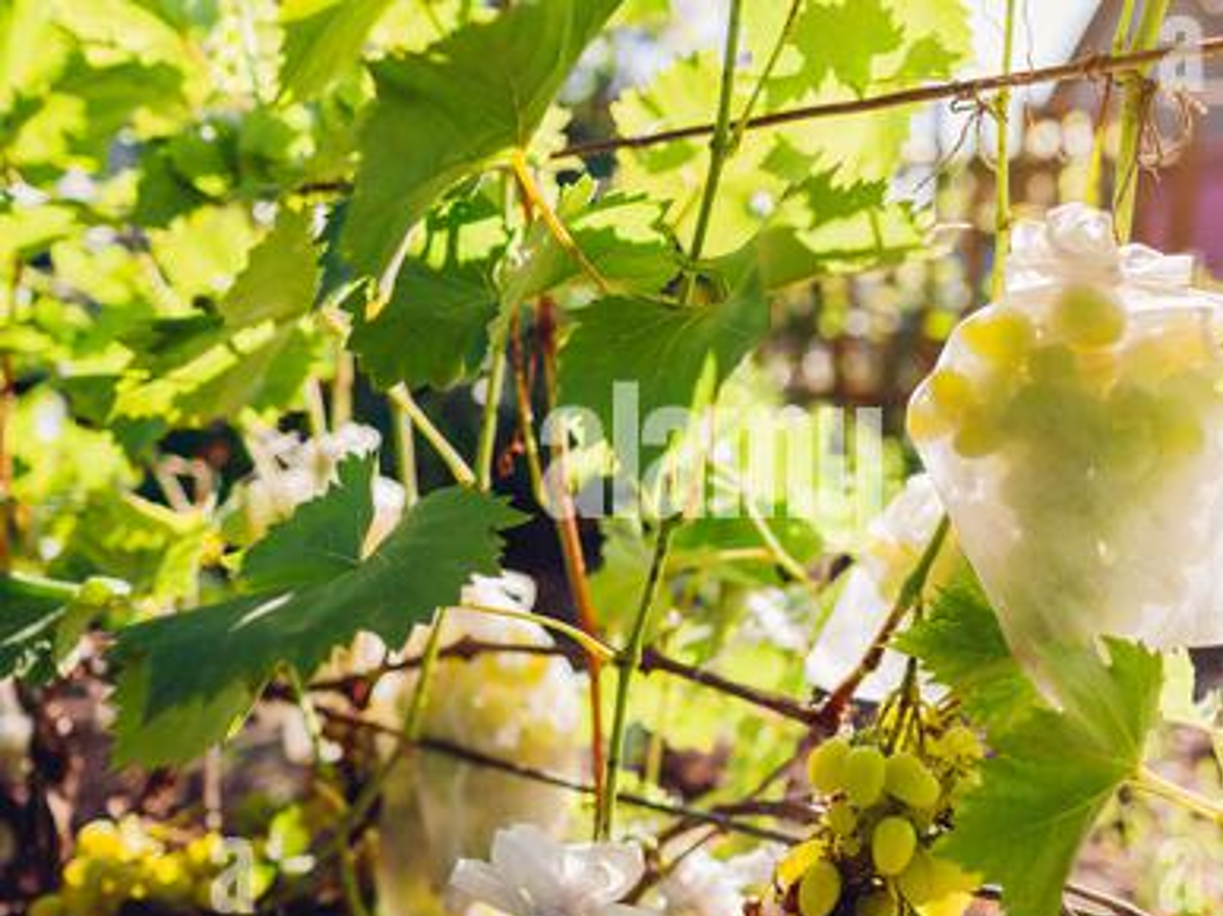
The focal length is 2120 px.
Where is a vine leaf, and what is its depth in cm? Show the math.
Position in the image: (298, 608)
Edges: (118, 721), (488, 497)
Size in the image = √((488 - 118)² + (721 - 497)²) = 433 px
Real size ≈ 18.6 cm
Distance = focal length × real size / size in the image = 2120 × 18.6 / 433 = 91.1 cm
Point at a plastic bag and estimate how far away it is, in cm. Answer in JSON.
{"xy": [1113, 456], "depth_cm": 86.4}
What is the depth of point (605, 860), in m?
1.026
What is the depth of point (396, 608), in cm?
88.6
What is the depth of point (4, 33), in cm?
132.2
